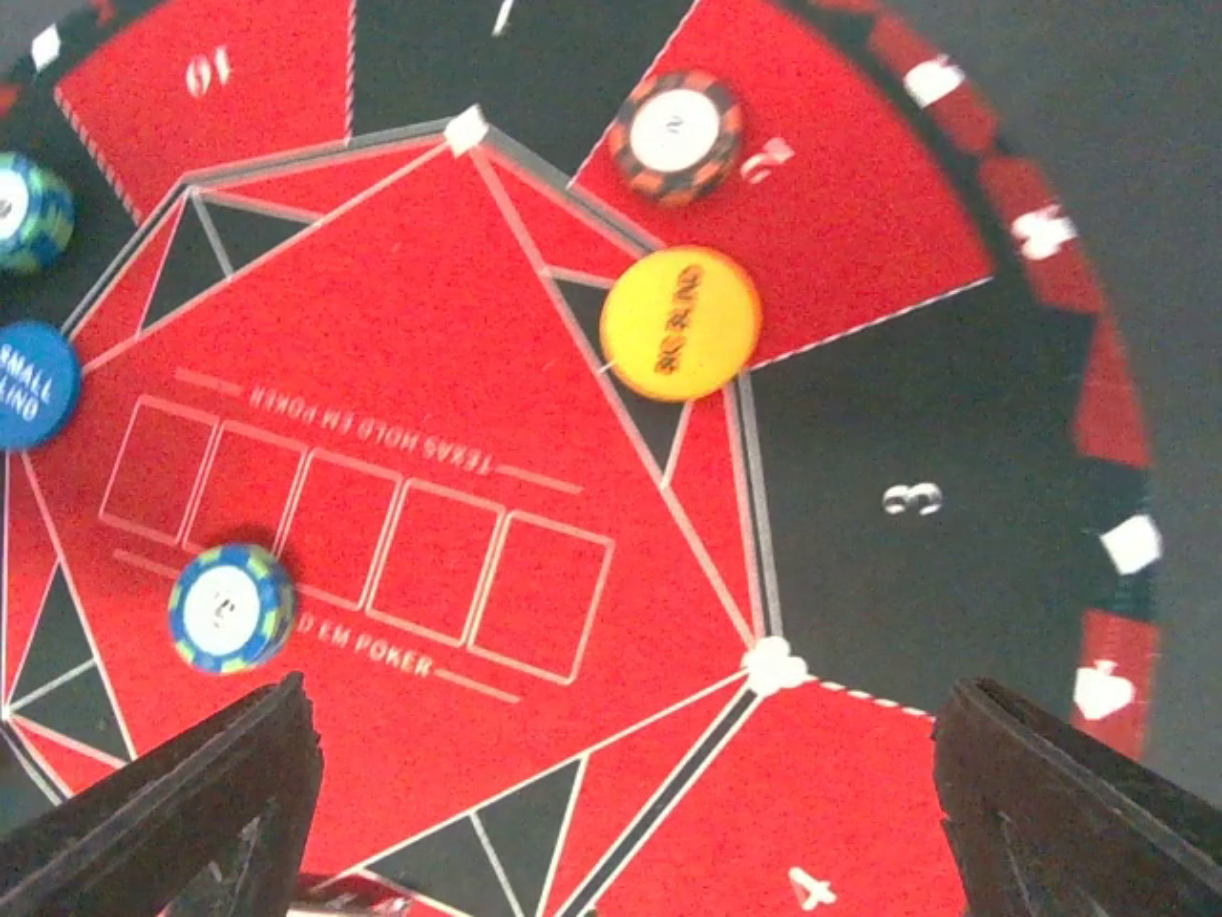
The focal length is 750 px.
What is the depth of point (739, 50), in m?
0.246
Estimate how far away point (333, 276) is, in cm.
26.2
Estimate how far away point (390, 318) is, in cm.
25.6
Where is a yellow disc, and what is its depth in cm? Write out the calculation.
Position in the image: (680, 314)
Edge pixels: (600, 323), (758, 323)
Span in the image = 758 - 600 = 158 px
True span: about 4.9 cm
Depth = focal length * true span / span in the image = 750 * 4.9 / 158 = 23.3 cm
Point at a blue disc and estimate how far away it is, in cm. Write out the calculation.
Position in the image: (41, 367)
Edge pixels: (41, 323), (41, 442)
Span in the image = 442 - 323 = 119 px
True span: about 4.5 cm
Depth = focal length * true span / span in the image = 750 * 4.5 / 119 = 28.4 cm
